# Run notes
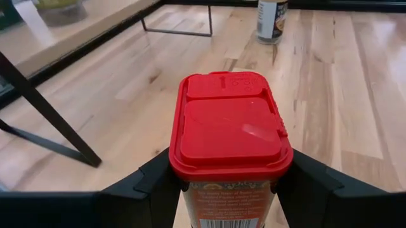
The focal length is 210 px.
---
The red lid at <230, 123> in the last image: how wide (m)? 0.044
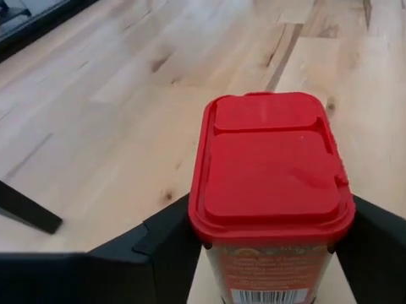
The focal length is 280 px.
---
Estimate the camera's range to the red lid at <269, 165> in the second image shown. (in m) 0.082
